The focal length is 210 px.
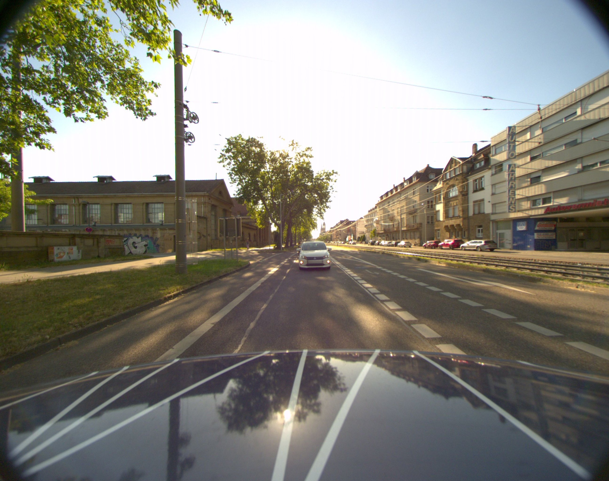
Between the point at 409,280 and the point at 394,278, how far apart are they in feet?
1.94

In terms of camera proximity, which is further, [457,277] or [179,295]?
[457,277]

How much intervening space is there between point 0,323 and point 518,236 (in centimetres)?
4015

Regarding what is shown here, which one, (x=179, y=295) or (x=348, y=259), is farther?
(x=348, y=259)

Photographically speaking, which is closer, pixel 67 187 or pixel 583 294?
pixel 583 294

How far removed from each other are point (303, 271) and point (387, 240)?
67923mm

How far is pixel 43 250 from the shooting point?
1148 centimetres

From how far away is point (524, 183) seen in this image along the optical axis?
86.3 feet

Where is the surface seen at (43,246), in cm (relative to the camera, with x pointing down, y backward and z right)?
(22, -1151, -1409)

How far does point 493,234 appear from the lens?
101 ft

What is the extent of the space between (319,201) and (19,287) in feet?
131

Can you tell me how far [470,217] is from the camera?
1376 inches

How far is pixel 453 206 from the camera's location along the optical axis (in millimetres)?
37739

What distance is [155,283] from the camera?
7.67 meters

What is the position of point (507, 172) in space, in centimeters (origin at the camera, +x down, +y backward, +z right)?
(-883, -2681, 2535)

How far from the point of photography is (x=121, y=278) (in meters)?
8.63

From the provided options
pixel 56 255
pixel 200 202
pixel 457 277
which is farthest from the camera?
pixel 200 202

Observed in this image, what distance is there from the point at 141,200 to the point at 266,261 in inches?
975

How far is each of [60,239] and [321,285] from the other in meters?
15.4

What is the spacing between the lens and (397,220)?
64056mm

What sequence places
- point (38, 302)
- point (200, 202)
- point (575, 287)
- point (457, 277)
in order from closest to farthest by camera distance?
1. point (38, 302)
2. point (575, 287)
3. point (457, 277)
4. point (200, 202)

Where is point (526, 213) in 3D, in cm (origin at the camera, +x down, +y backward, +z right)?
(-360, -2583, 2672)

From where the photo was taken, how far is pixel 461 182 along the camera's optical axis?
35.4 meters
